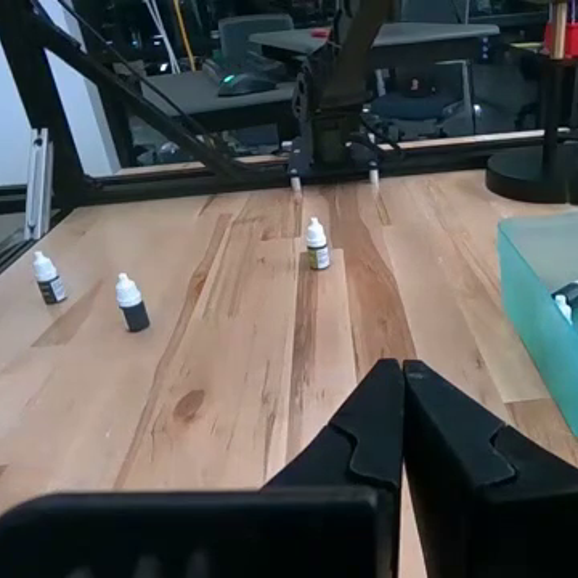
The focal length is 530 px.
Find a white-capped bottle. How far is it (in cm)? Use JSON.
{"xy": [45, 272], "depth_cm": 46.6}
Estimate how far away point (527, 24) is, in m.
3.052
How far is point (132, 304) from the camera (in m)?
0.419
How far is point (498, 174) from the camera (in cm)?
63.6
